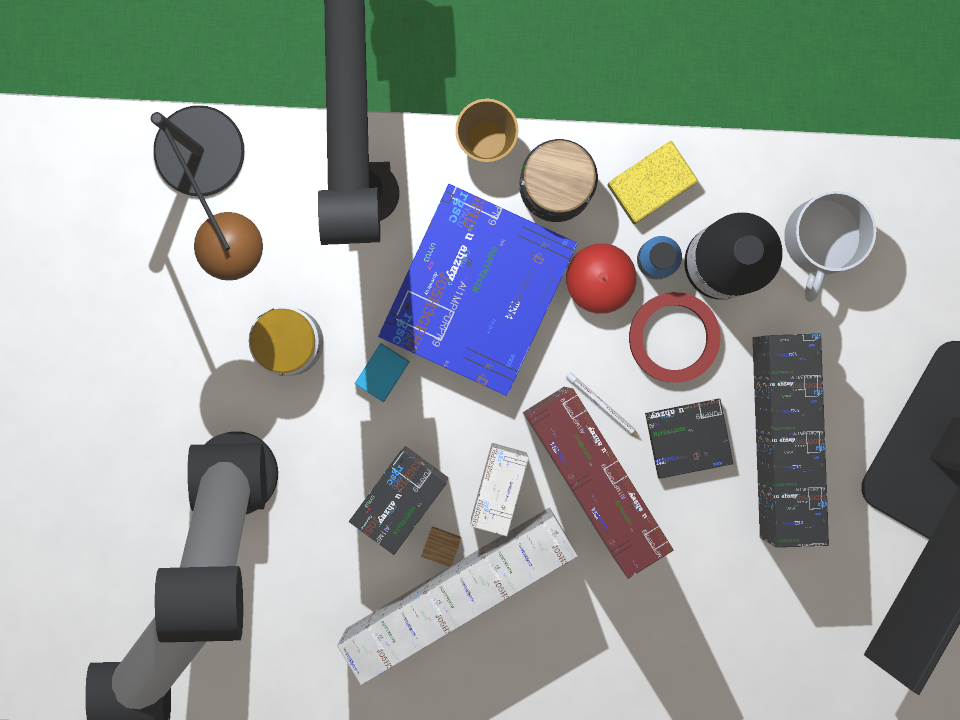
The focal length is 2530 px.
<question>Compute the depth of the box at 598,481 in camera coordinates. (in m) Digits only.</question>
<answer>2.65</answer>
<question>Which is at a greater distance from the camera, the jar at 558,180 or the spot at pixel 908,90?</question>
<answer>spot at pixel 908,90</answer>
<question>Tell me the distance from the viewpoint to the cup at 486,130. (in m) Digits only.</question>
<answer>2.96</answer>
